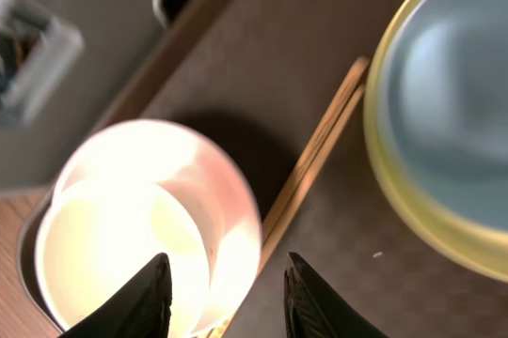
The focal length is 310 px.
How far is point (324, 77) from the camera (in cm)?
18.1
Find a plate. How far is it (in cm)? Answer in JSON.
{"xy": [415, 216], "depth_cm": 17.2}
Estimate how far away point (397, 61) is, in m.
0.172
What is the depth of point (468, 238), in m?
0.167
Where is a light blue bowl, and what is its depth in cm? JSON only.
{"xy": [470, 94], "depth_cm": 16.9}
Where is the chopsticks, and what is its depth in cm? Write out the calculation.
Position in the image: (316, 161)
Edge pixels: (298, 159), (319, 171)
Size in pixels = sqrt((319 - 298)^2 + (171 - 159)^2) = 24 px
Real size: about 1.4 cm
Depth = focal length * real size / size in pixels = 310 * 1.4 / 24 = 18.1 cm
